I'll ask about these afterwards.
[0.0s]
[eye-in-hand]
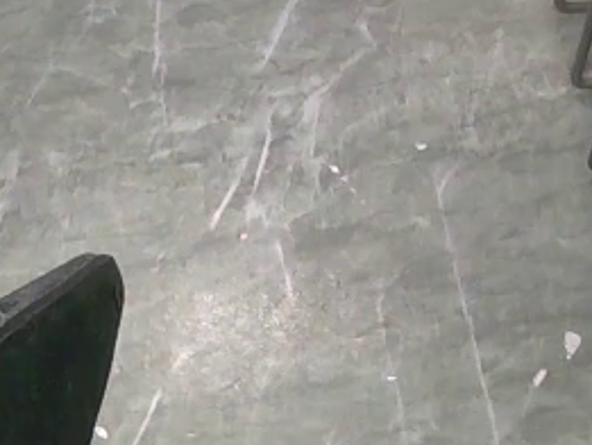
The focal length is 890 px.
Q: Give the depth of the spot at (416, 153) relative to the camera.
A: 262 millimeters.
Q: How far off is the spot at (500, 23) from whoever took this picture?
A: 277 millimeters.
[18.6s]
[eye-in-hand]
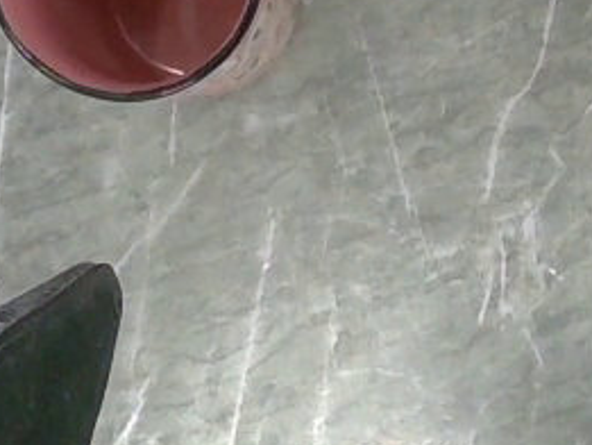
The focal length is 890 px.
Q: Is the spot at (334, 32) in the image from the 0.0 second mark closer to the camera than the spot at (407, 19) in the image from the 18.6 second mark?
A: Yes.
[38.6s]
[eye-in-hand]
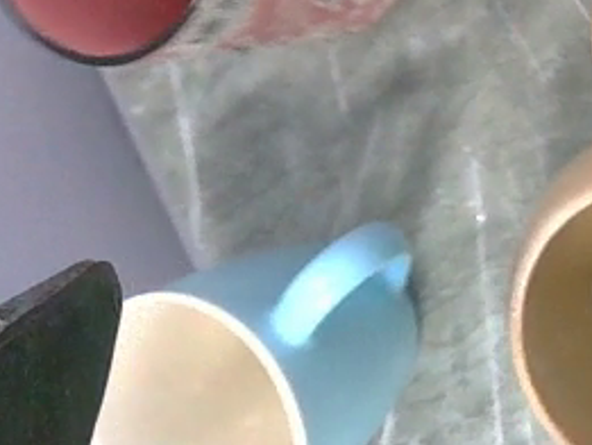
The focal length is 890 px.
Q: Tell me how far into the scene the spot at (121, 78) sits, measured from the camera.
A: 387 millimeters.
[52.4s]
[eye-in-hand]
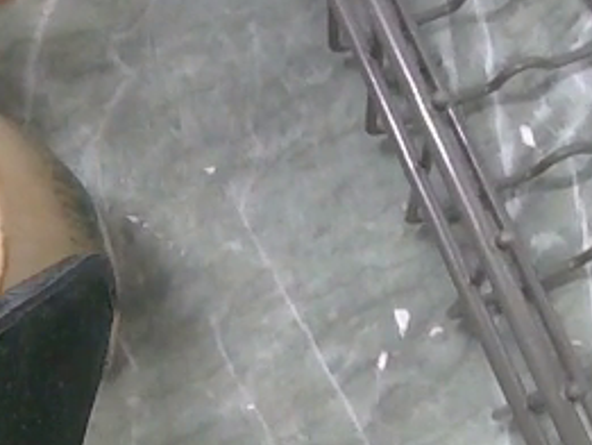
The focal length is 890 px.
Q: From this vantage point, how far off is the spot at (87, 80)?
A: 277 millimeters.
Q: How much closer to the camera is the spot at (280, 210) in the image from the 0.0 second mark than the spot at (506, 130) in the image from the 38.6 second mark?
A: 40 millimeters.
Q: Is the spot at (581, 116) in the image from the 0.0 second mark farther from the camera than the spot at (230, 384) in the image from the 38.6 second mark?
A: No.
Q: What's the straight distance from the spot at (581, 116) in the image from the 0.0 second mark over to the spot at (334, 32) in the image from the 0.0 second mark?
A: 83 millimeters.
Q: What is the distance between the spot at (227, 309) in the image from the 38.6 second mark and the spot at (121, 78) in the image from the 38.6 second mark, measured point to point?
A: 171 millimeters.
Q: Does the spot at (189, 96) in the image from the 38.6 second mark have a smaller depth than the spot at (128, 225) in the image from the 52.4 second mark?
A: No.
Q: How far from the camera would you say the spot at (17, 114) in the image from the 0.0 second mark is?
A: 286 millimeters.
